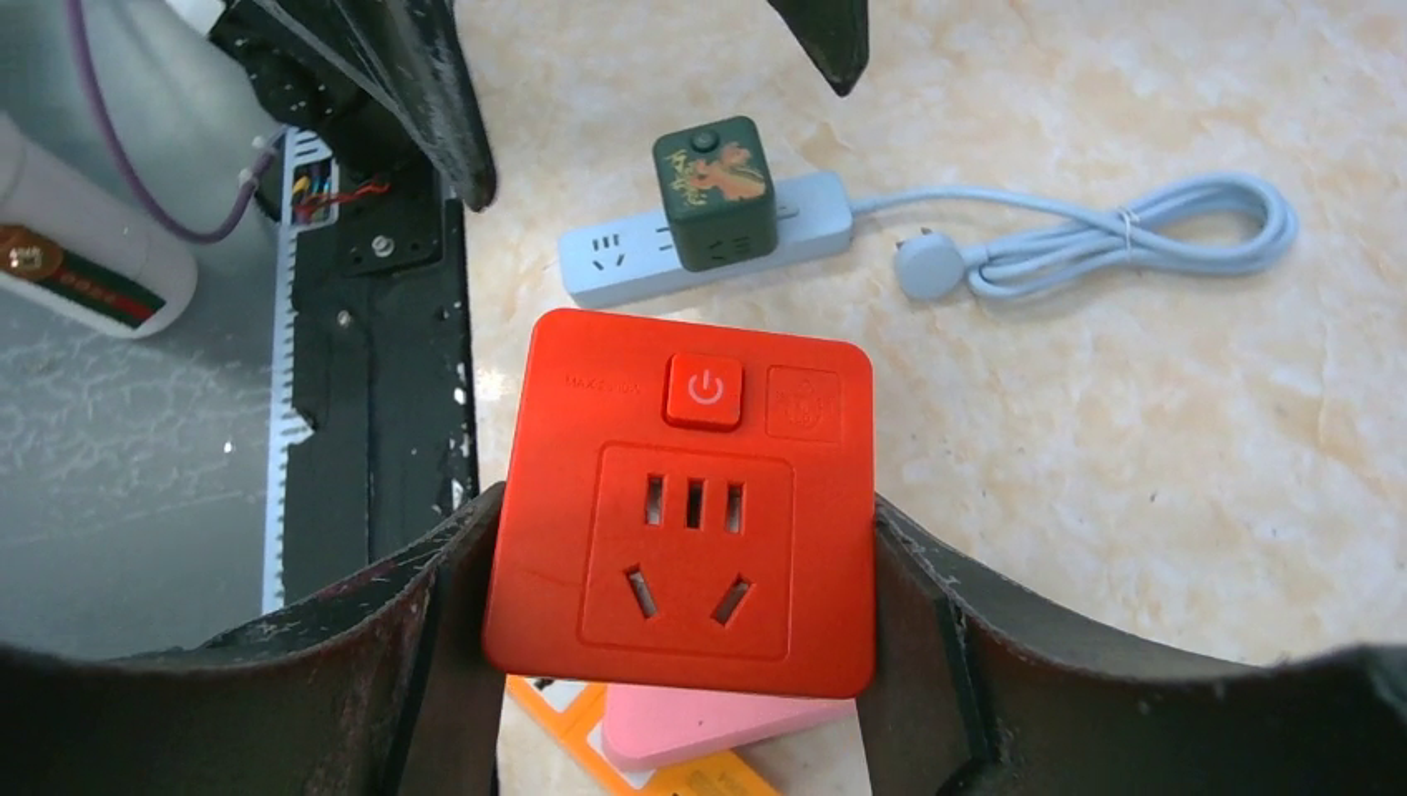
width of the dark green cube (mm) = 57
required jaw opening for the red cube socket (mm) = 58
farthest of the red cube socket and the dark green cube = dark green cube
